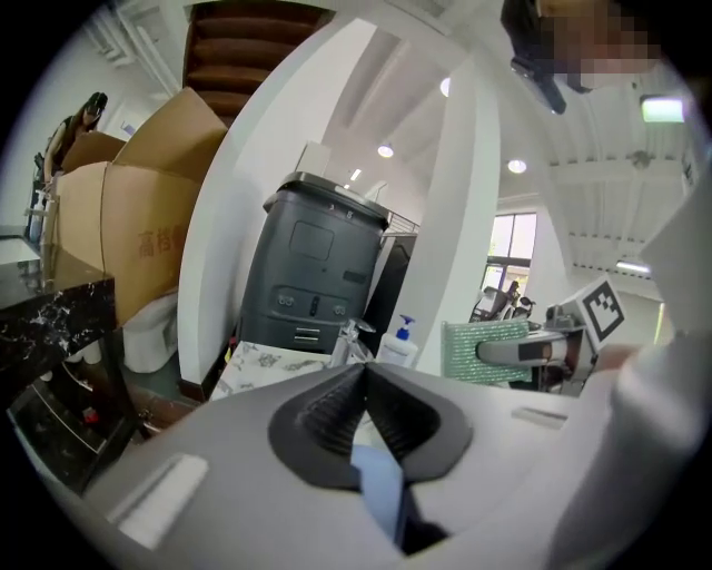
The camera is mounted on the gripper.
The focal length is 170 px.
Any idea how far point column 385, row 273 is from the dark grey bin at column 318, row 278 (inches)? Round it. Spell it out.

twenty inches

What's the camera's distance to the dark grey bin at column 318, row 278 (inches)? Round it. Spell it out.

twenty-six inches

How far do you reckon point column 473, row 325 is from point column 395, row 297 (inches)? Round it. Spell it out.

twenty-nine inches

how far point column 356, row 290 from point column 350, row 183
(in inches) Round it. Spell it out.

two hundred two inches

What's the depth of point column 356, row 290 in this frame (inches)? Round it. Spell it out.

twenty-nine inches

